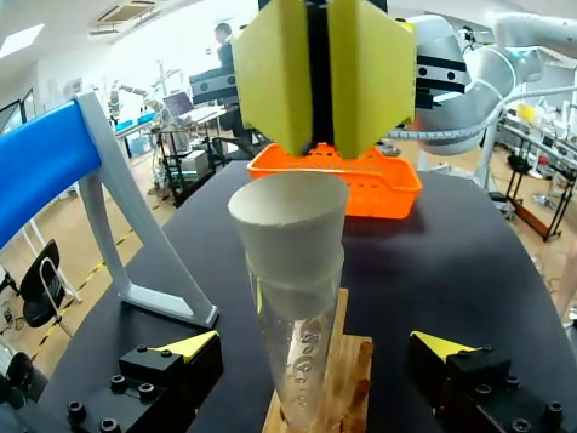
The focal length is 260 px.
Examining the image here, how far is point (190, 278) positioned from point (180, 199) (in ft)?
7.31

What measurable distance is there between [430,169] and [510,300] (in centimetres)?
229.8

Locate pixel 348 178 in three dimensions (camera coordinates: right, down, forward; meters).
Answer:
(0.092, -0.059, 0.390)

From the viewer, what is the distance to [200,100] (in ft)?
0.40

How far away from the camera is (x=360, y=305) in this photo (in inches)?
11.07

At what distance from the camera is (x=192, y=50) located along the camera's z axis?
3705mm

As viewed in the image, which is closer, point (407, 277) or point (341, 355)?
point (341, 355)

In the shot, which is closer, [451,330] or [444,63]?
[444,63]

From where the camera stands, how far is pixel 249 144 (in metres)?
1.54

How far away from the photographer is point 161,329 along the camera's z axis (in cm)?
26.8

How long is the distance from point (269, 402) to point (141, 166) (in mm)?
4164

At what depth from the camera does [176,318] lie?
27.8 cm

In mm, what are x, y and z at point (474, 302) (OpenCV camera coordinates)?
(238, 107, 254)

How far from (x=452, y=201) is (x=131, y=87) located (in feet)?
9.08

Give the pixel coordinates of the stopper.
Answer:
(287, 223)

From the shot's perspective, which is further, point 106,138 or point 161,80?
point 161,80

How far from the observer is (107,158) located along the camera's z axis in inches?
6.81

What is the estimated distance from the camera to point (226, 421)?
17.5cm
